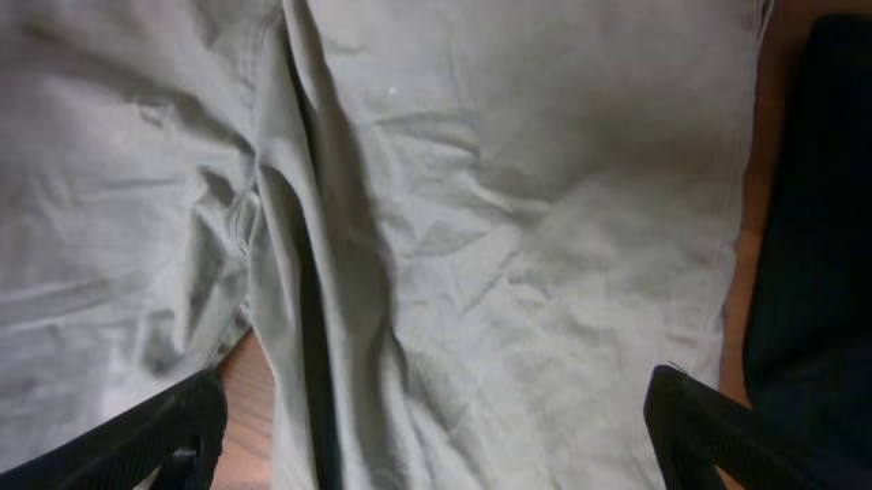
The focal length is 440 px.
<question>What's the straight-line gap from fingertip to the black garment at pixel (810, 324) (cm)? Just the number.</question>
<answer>20.5</answer>
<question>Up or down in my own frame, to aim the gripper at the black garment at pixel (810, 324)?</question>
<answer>down</answer>
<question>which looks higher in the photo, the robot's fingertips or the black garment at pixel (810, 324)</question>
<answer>the black garment at pixel (810, 324)</answer>
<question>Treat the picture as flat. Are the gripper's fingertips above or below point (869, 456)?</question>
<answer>above</answer>
